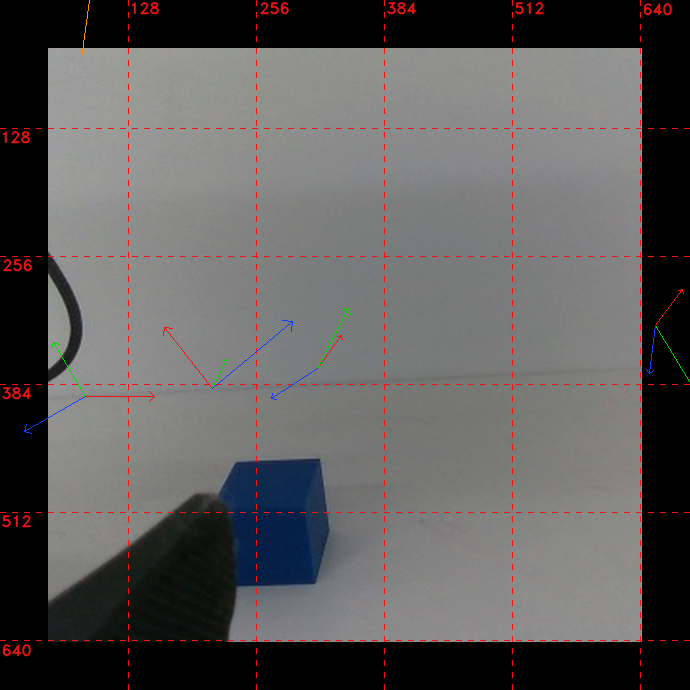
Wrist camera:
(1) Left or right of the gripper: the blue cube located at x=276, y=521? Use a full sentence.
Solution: To center on the blue cube located at x=276, y=521, the arm must translate left.
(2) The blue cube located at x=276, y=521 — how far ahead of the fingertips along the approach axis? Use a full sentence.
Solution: The forward offset of the blue cube located at x=276, y=521 from the gripper's fingertips along the tool axis is 237 mm.
